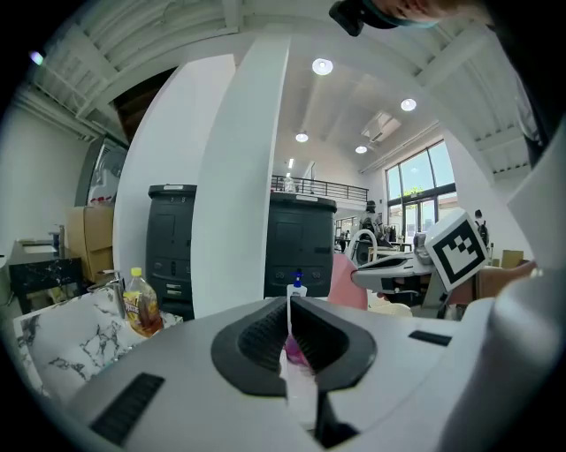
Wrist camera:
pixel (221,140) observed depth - 35.3 cm
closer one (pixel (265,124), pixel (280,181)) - Pixel (265,124)
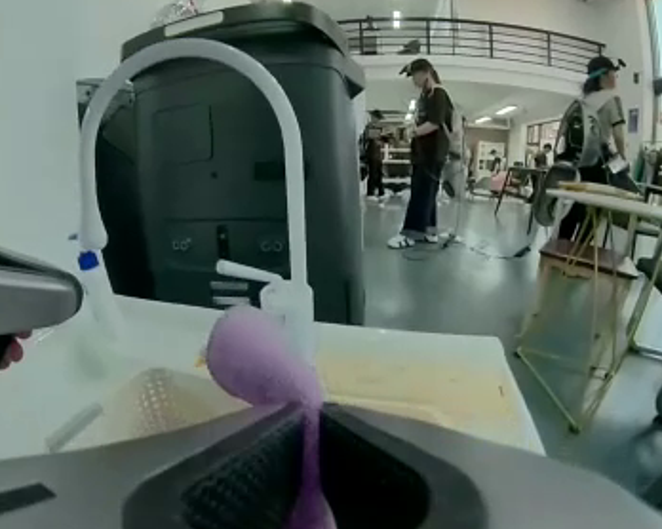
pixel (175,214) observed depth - 60.9 cm
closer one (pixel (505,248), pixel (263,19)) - Pixel (263,19)
